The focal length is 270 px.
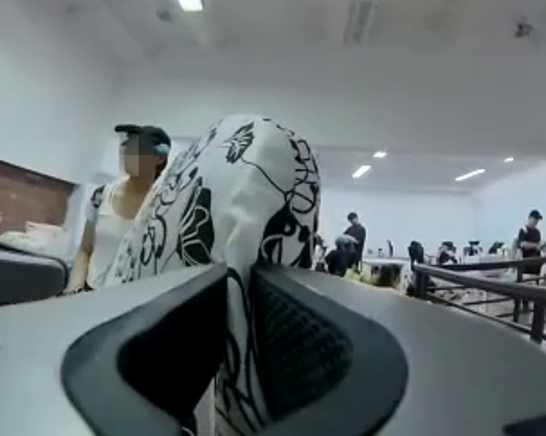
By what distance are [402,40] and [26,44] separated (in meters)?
4.085

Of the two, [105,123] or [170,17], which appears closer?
[170,17]

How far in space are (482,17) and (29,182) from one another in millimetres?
5327

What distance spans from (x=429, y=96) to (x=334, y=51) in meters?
1.224

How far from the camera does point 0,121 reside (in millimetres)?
1551

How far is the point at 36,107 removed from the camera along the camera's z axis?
1870 mm

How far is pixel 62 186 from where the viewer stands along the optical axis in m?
2.601

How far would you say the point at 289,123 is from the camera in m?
2.735

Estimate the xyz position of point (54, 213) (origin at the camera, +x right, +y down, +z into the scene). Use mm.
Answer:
(-2417, 105, 2575)

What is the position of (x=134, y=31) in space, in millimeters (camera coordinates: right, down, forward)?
(-1643, -2104, 2404)

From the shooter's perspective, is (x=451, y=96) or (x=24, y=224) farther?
(x=451, y=96)

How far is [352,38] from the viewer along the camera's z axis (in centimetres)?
263.1

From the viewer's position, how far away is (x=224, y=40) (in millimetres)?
2771

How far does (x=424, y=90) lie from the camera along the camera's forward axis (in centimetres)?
267.3

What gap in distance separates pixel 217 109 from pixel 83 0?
1.883 m

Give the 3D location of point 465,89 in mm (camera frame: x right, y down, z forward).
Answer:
(2339, -1340, 2644)

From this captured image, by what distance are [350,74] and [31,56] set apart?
10.919 feet

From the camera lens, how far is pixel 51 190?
8.043 ft

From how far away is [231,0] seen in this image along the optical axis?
6.997 feet

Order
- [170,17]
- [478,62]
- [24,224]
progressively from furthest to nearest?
1. [478,62]
2. [24,224]
3. [170,17]

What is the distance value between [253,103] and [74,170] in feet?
7.191

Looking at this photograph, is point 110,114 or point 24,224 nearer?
point 24,224

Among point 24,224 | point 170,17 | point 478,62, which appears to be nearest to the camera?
point 170,17
